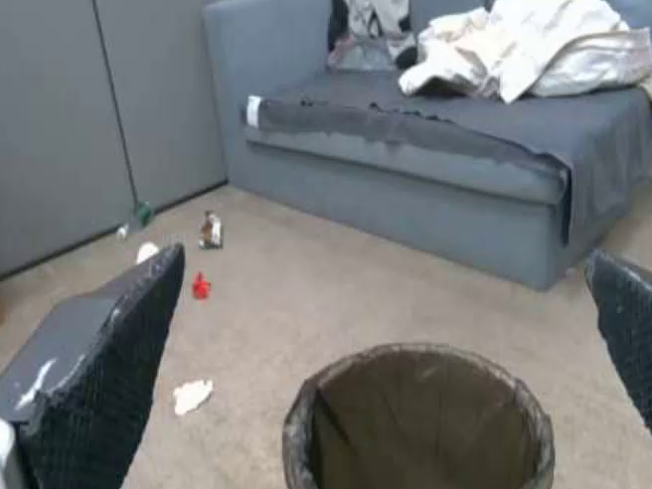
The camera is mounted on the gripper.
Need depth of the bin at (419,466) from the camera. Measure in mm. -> About 603 mm
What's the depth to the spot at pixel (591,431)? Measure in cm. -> About 78.5 cm
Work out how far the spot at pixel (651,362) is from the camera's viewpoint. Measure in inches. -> About 3.8 in
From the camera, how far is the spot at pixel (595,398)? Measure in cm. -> About 84.4 cm
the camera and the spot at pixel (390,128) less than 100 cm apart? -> Nope
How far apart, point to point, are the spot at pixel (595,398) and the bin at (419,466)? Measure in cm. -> About 43.1 cm
